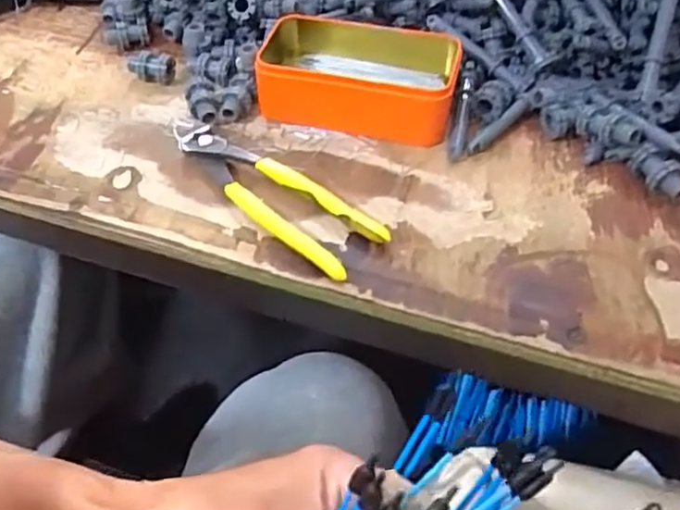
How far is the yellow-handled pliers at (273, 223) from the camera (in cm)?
45.0
